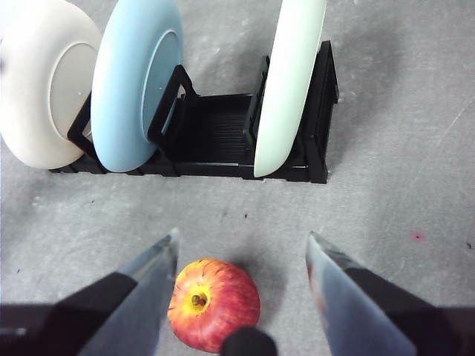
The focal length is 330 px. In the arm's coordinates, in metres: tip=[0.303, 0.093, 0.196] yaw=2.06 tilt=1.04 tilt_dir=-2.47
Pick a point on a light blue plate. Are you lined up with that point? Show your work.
Light blue plate: pixel (141, 51)
Spot straight below the gripper: (308, 336)
Error right in the image ≈ -0.096 m
Error up in the image ≈ 0.195 m
Image right, in the arm's axes = (cos(yaw), sin(yaw)) = (cos(2.06), sin(2.06)) = (-0.470, 0.883)
Image up, in the arm's axes = (-sin(yaw), cos(yaw)) = (-0.883, -0.470)
Move = error right · image right + error up · image up = -0.096 · (-0.470, 0.883) + 0.195 · (-0.883, -0.470) = (-0.127, -0.176) m
New position = tip + move = (0.303, 0.093) + (-0.127, -0.176) = (0.176, -0.083) m
Length of the move = √((-0.127)² + (-0.176)²) = 0.217 m
Lined up (within 0.02 m)? 0.217 ≥ 0.02, so no
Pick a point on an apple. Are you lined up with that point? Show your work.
Apple: pixel (215, 302)
Spot straight below the gripper: (308, 336)
Error right in the image ≈ -0.058 m
Error up in the image ≈ 0.014 m
Image right, in the arm's axes = (cos(yaw), sin(yaw)) = (cos(2.06), sin(2.06)) = (-0.470, 0.883)
Image up, in the arm's axes = (-sin(yaw), cos(yaw)) = (-0.883, -0.470)
Move = error right · image right + error up · image up = -0.058 · (-0.470, 0.883) + 0.014 · (-0.883, -0.470) = (0.015, -0.058) m
New position = tip + move = (0.303, 0.093) + (0.015, -0.058) = (0.318, 0.035) m
Length of the move = √(0.015² + (-0.058)²) = 0.060 m
Lined up (within 0.02 m)? 0.060 ≥ 0.02, so no
